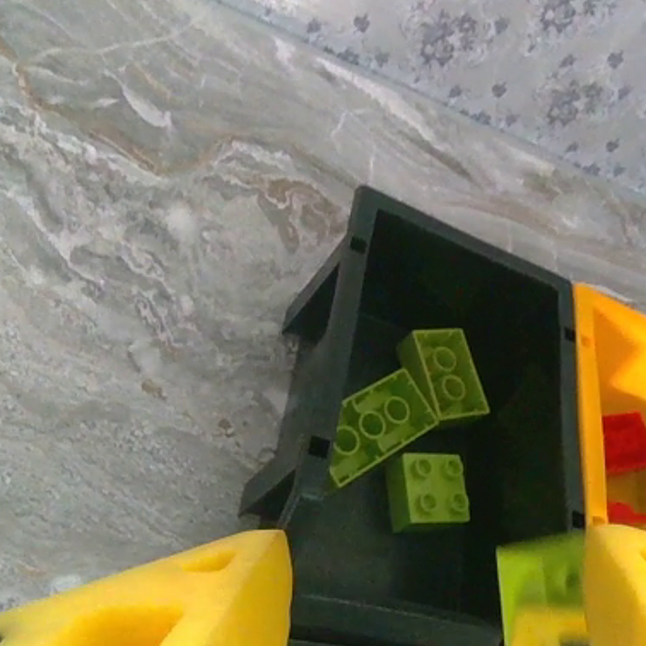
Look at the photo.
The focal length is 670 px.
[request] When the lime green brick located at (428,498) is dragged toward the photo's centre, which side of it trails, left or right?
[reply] right
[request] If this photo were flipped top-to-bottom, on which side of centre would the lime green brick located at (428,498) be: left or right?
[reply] right
